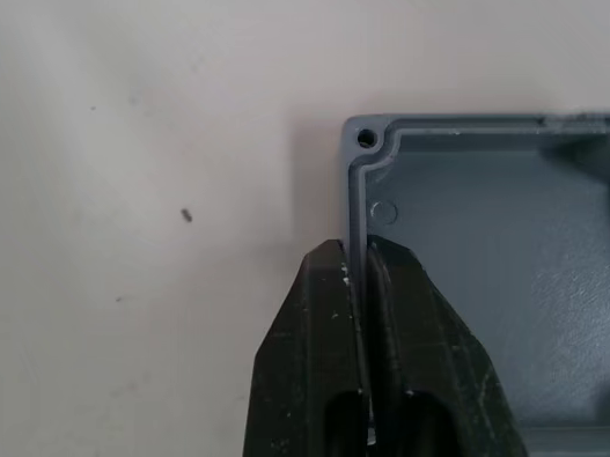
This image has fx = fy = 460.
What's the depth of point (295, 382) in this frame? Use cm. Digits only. 6.1
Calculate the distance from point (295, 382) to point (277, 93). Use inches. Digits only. 2.9
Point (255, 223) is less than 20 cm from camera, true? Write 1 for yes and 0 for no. 1
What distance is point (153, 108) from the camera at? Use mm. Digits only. 112
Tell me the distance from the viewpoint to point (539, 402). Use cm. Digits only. 9.6
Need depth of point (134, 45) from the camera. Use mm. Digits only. 112
